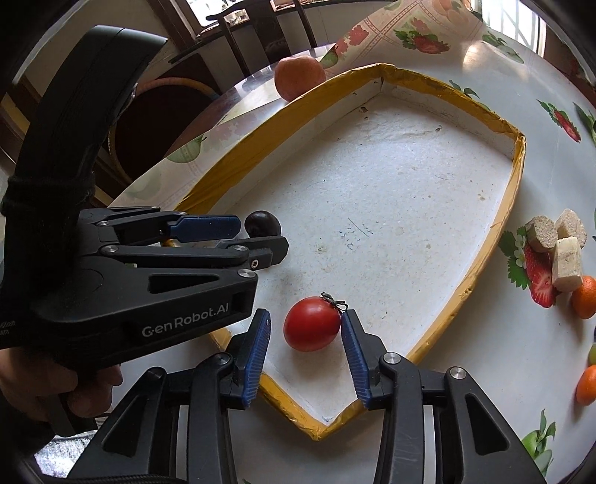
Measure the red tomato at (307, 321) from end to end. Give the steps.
True span ~ 2.8 cm
Endpoints: (292, 306), (329, 343)
Apparent span = sqrt((329 - 292)**2 + (343 - 306)**2) = 52 px
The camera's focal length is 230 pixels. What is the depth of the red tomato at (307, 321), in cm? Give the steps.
Depth = focal length * true span / apparent span = 230 * 2.8 / 52 = 12.4 cm
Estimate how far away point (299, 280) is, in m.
0.156
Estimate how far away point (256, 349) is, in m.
0.086
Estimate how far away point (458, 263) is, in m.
0.131
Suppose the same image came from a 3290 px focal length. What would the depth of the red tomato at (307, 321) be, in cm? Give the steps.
Depth = focal length * true span / apparent span = 3290 * 2.8 / 52 = 177.2 cm
